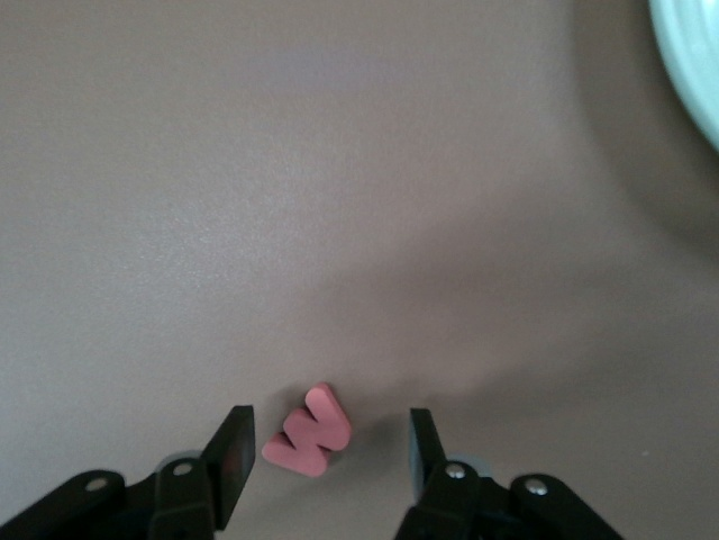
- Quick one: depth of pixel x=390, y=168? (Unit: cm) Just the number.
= 16.6
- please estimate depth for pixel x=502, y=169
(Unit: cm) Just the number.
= 16.2
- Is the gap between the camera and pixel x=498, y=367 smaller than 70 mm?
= No.
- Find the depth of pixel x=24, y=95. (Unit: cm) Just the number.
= 17.7
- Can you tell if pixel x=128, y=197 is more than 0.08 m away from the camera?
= Yes.
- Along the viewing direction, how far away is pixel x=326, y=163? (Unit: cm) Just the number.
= 16.8
